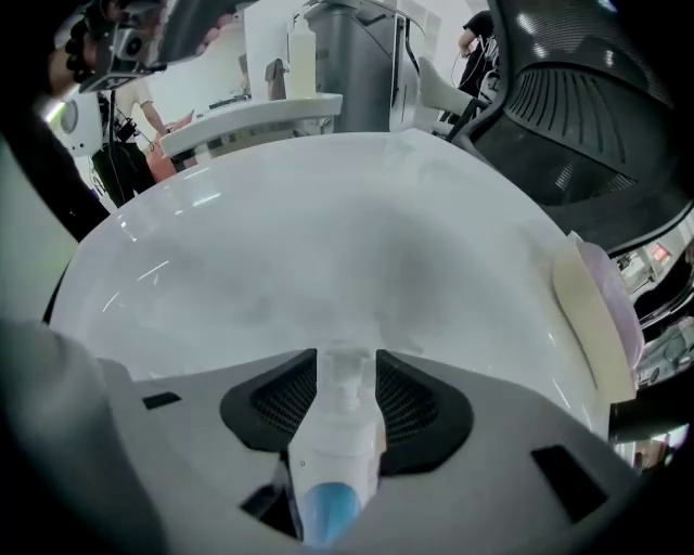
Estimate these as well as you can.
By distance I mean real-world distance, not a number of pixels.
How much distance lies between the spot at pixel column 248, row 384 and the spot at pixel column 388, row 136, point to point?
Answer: about 226 mm
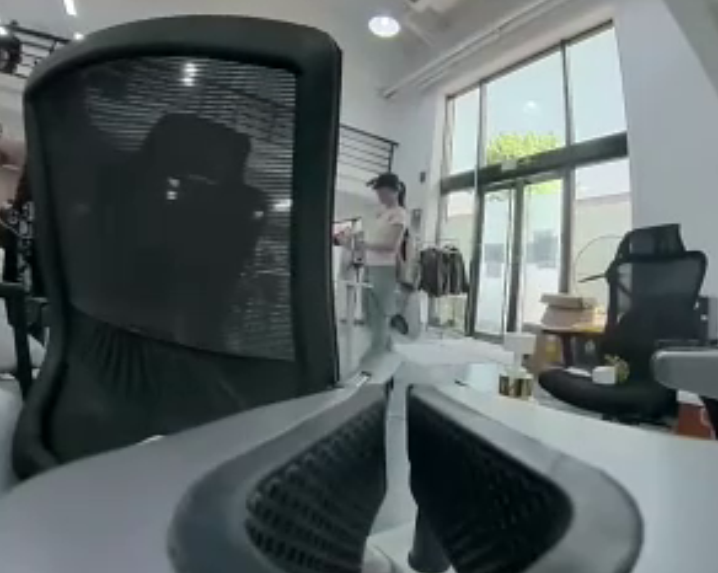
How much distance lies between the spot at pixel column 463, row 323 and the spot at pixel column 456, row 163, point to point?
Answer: about 2650 mm
